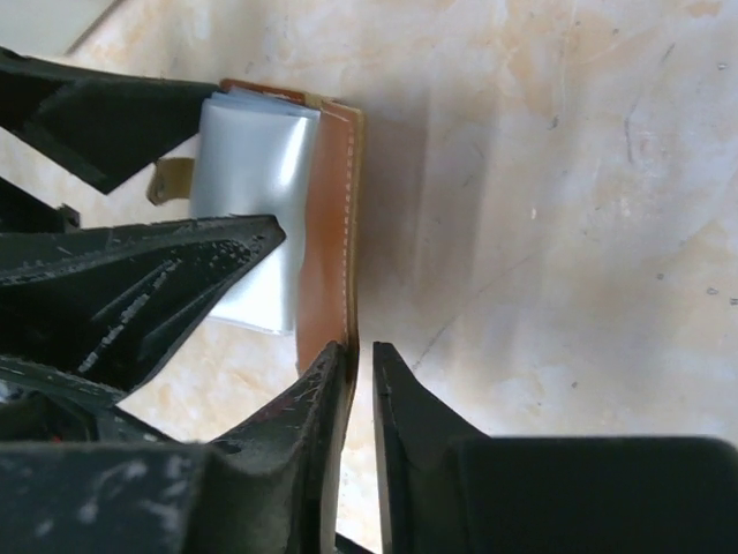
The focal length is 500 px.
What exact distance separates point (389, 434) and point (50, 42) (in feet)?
1.136

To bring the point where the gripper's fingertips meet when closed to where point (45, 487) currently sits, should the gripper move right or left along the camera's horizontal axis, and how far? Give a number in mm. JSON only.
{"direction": "left", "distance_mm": 18}

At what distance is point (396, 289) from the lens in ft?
0.642

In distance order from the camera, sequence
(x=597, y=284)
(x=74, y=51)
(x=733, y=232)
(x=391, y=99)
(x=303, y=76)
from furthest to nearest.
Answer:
(x=74, y=51) > (x=303, y=76) > (x=391, y=99) > (x=597, y=284) > (x=733, y=232)

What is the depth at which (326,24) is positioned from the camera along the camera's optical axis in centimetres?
19.4

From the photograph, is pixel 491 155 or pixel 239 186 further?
pixel 239 186

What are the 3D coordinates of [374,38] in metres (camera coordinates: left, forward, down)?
(-0.002, 0.183, -0.087)

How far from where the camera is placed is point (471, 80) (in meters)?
0.162

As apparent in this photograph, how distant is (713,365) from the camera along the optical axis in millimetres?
133

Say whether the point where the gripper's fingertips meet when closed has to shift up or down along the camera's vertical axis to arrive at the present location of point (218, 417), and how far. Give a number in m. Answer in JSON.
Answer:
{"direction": "down", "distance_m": 0.061}

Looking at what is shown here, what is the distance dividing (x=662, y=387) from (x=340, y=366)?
0.305 ft

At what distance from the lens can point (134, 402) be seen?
36.2cm

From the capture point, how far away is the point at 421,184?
0.181 m

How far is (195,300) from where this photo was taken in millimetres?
175

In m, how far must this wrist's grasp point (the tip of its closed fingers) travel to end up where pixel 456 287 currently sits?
0.048

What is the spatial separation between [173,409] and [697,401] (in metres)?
0.296

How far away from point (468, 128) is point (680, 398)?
104 millimetres

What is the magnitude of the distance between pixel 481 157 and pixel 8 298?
0.485 feet

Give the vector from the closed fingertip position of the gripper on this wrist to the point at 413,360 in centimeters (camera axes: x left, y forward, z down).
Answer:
(-2.0, 4.8, 1.2)

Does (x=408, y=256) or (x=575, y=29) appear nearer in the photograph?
(x=575, y=29)

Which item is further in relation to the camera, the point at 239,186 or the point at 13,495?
the point at 239,186

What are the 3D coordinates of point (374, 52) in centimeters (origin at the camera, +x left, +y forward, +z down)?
(-0.2, 18.4, -8.3)

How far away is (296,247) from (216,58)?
11.6 cm

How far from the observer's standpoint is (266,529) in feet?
0.167

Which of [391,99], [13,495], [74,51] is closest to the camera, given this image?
[13,495]

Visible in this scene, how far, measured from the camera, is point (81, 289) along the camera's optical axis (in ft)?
0.493

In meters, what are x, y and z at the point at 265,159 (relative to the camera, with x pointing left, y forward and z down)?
(0.039, 0.189, -0.044)
